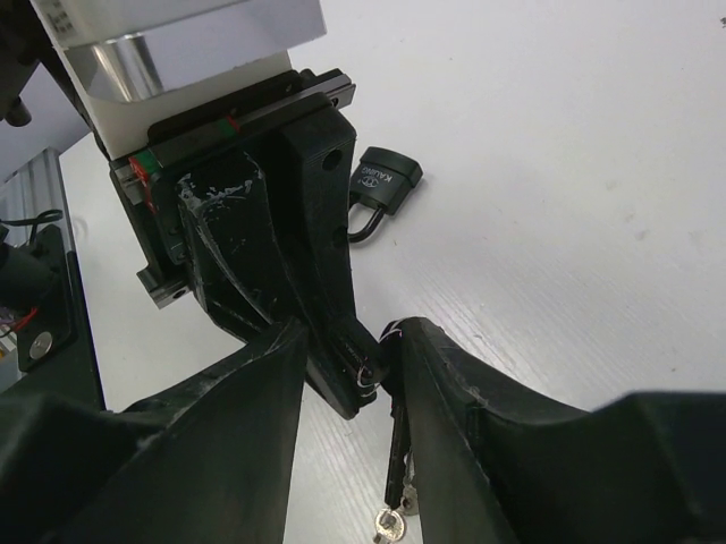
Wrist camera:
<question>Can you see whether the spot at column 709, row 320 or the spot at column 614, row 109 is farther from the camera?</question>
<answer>the spot at column 614, row 109</answer>
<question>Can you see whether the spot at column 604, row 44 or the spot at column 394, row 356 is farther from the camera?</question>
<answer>the spot at column 604, row 44</answer>
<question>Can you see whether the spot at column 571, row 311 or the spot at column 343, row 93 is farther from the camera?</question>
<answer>the spot at column 571, row 311</answer>
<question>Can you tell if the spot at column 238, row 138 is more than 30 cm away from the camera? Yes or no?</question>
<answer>no</answer>
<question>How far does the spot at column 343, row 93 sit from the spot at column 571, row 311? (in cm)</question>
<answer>23.0 cm</answer>
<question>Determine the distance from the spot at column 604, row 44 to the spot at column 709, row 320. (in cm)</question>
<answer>26.5 cm</answer>
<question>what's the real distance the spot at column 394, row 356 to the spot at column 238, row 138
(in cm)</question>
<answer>8.4 cm</answer>
